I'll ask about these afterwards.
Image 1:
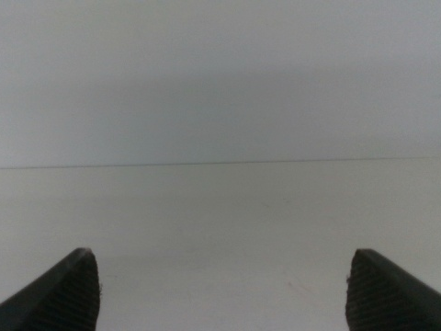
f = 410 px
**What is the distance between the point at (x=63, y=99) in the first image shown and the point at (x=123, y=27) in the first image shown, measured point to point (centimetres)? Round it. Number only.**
16

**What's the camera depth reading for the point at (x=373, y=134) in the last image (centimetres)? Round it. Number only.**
62

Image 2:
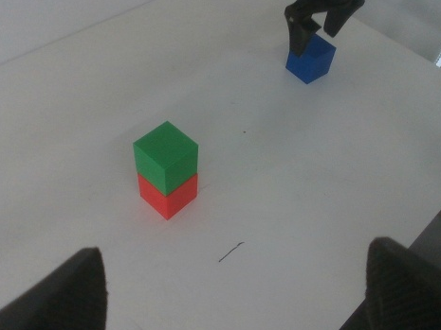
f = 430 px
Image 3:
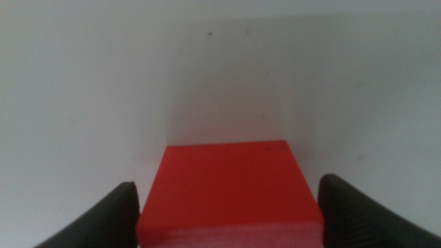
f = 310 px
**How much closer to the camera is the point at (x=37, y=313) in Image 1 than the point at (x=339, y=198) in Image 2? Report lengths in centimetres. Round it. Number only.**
47

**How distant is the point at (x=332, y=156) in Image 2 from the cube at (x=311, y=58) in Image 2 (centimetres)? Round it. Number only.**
16

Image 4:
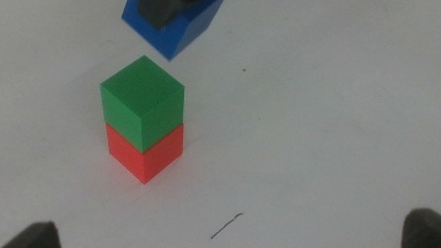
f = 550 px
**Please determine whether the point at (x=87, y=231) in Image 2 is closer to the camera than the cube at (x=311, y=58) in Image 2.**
yep

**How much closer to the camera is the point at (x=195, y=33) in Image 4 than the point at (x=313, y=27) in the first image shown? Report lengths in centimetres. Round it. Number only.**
12

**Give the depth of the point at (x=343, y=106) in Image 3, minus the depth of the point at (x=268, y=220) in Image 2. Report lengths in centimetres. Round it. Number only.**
-40

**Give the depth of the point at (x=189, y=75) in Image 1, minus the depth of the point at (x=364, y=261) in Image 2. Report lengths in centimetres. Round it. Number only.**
8

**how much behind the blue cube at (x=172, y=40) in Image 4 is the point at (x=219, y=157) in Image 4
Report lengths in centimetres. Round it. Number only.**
17

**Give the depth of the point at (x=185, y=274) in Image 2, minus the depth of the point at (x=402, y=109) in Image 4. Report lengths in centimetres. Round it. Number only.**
-10

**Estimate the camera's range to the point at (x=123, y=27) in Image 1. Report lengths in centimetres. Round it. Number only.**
54

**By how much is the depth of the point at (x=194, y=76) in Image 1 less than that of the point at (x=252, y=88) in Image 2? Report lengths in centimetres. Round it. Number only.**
10

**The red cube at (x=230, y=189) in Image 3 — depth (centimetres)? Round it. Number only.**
11

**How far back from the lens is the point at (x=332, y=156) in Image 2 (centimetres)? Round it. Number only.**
59

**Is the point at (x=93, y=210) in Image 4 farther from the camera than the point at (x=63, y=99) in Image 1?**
nope

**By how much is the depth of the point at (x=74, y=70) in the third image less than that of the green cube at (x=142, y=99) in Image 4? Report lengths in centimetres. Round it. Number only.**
33

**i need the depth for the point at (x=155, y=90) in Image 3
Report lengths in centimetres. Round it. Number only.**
12

